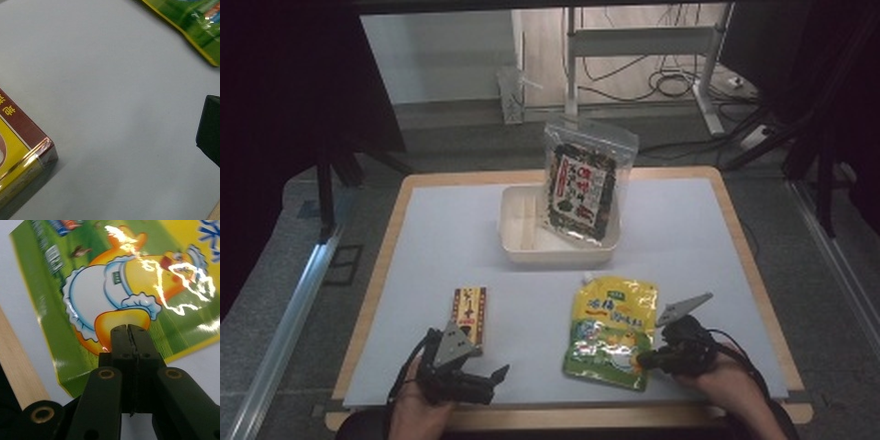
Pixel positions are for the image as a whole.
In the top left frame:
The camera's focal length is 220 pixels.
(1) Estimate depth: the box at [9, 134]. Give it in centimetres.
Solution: approximately 11.4 cm
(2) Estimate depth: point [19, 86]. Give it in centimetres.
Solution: approximately 15.8 cm
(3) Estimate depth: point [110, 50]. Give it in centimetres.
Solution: approximately 18.7 cm
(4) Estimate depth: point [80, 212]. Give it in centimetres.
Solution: approximately 11.9 cm
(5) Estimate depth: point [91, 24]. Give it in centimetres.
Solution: approximately 20.2 cm
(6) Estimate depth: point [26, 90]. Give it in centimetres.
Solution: approximately 15.6 cm
